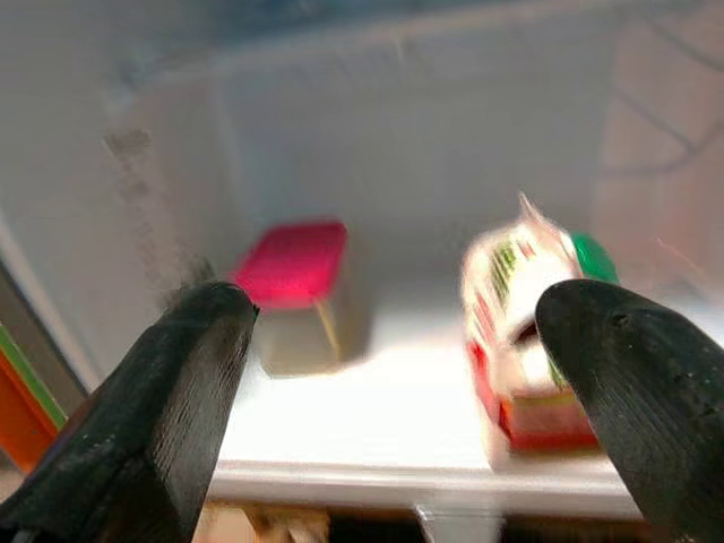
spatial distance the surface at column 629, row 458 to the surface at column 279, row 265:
21.9 centimetres.
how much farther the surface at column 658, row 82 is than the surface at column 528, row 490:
7.2 centimetres.
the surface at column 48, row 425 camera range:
23.7 centimetres.
